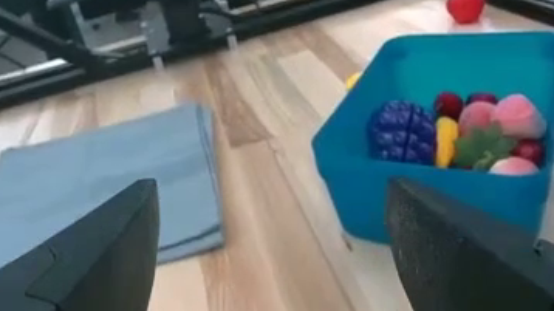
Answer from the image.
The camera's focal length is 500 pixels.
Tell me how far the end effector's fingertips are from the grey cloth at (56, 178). About 40.9cm.
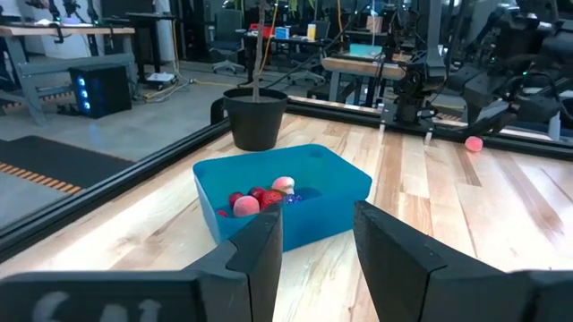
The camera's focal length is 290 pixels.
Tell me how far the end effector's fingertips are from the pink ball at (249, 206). About 24.3cm.
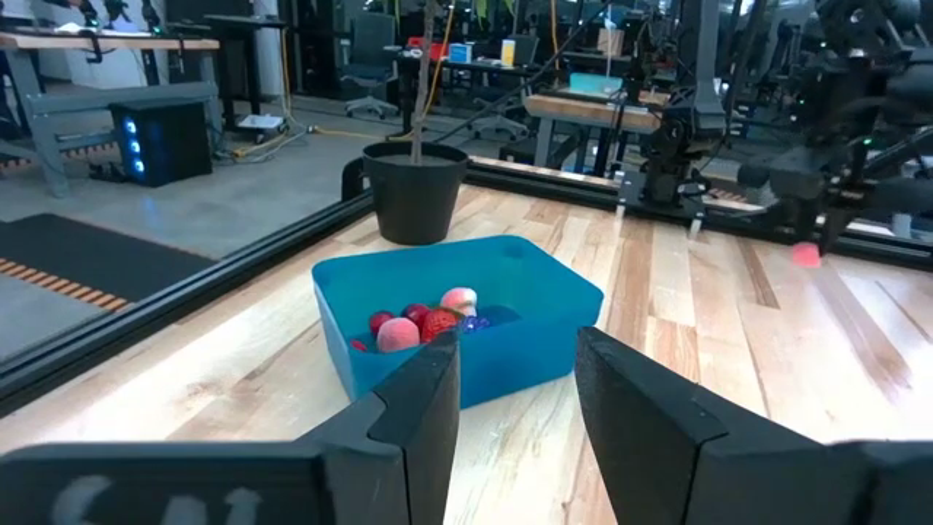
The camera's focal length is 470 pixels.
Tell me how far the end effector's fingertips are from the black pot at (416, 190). About 42.3cm.
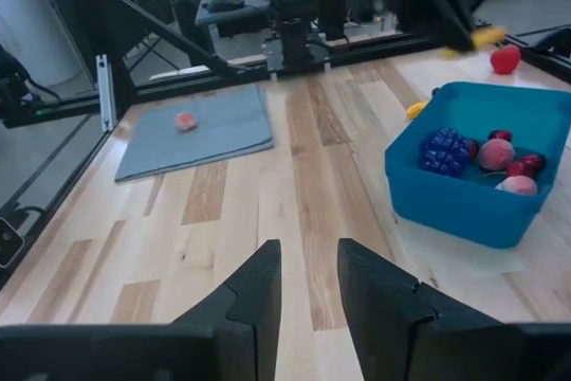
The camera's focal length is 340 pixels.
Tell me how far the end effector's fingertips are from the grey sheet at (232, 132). About 44.4cm.
